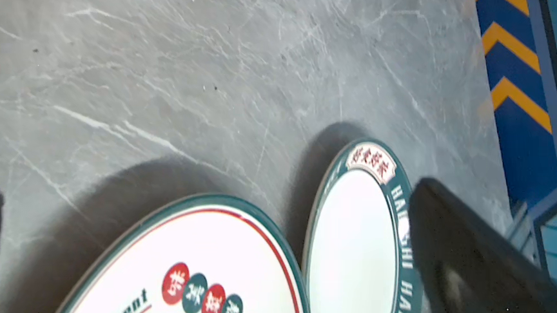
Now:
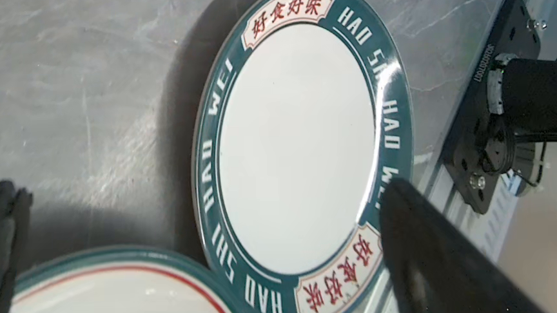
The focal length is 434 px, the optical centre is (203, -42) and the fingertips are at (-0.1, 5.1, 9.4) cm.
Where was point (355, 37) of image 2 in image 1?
[396, 207]
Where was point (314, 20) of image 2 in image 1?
[380, 182]
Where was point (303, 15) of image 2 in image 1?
[376, 171]
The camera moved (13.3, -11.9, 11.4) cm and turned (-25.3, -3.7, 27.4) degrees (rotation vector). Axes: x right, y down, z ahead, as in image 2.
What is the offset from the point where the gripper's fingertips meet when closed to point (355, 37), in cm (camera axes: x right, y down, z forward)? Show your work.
Match in image 1: (396, 207)
Lens distortion: small, but non-square pixels can throw off triangulation
Depth ≈ 29.2 cm
Right of the camera ≈ 10.3 cm
Down from the camera ≈ 5.0 cm
From the fingertips = (right, down, depth) - fingertips = (10.3, 5.0, 29.2) - (-0.1, 5.1, 9.4) = (10.4, -0.1, 19.8) cm
Between the fingers? no
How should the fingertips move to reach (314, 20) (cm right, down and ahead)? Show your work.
Match in image 1: (380, 182)
Lens distortion: small, but non-square pixels can throw off triangulation
Depth ≈ 27.5 cm
Right of the camera ≈ 7.1 cm
Down from the camera ≈ 3.7 cm
From the fingertips = (right, down, depth) - fingertips = (7.1, 3.7, 27.5) - (-0.1, 5.1, 9.4) = (7.2, -1.4, 18.1) cm
Between the fingers? no
